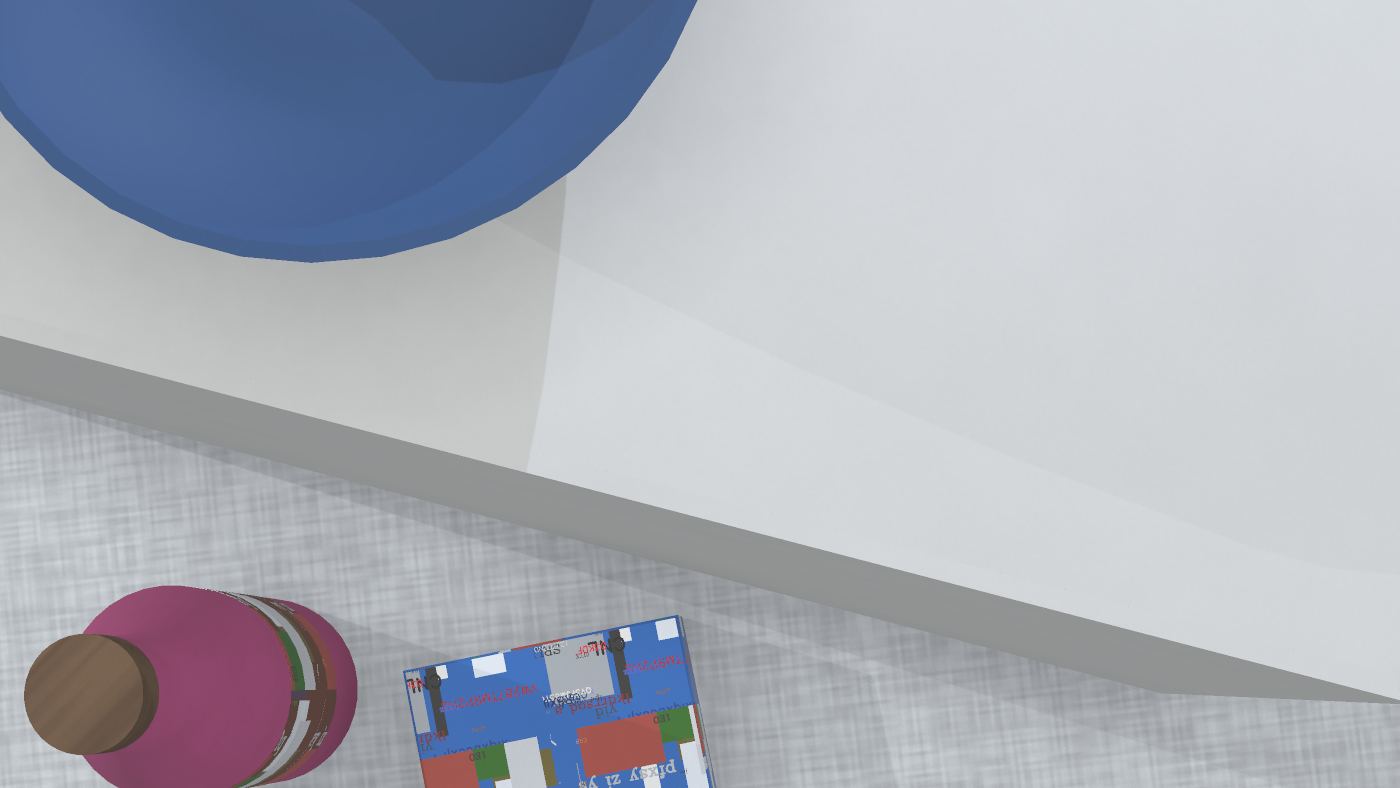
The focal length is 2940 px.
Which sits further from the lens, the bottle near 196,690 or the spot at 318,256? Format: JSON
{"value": "bottle near 196,690"}
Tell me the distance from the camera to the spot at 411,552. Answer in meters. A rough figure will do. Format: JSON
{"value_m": 0.96}
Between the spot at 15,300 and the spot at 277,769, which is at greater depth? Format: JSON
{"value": "spot at 277,769"}
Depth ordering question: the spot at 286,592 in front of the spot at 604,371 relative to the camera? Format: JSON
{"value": false}
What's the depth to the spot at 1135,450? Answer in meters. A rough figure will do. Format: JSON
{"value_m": 0.53}
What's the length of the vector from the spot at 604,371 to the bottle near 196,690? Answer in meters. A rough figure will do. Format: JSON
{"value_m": 0.29}
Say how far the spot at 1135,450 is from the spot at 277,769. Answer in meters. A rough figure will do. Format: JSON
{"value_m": 0.42}
